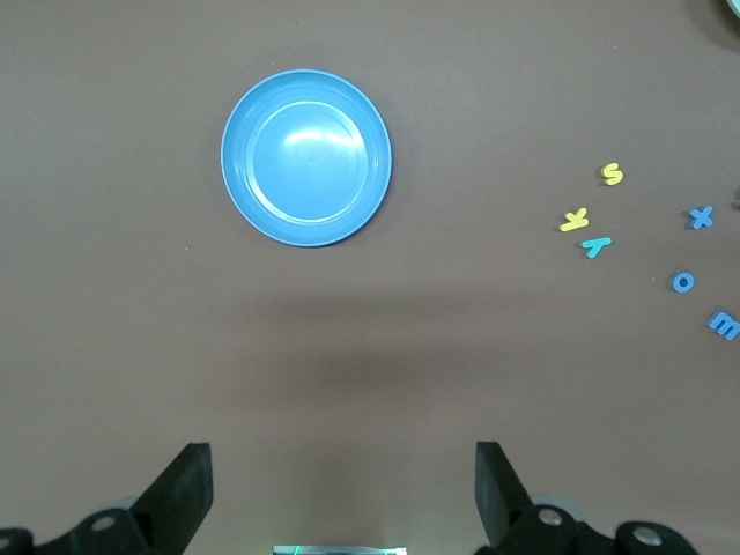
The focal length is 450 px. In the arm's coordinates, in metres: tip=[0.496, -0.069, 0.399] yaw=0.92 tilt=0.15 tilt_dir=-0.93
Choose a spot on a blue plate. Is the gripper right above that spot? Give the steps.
Blue plate: pixel (306, 143)
Where the gripper would land: (378, 256)
Error right in the picture ≈ -0.083 m
Error up in the picture ≈ 0.137 m
Picture right, in the arm's axes = (cos(yaw), sin(yaw)) = (cos(0.92), sin(0.92)) = (0.606, 0.796)
Picture up, in the arm's axes = (-sin(yaw), cos(yaw)) = (-0.796, 0.606)
Move = error right · picture right + error up · picture up = -0.083 · (0.606, 0.796) + 0.137 · (-0.796, 0.606) = (-0.159, 0.017) m
Goal = tip + move = (0.496, -0.069) + (-0.159, 0.017) = (0.337, -0.052) m
Distance to move = √((-0.159)² + 0.017²) = 0.160 m
Lined up (within 0.02 m)? 0.160 ≥ 0.02, so no
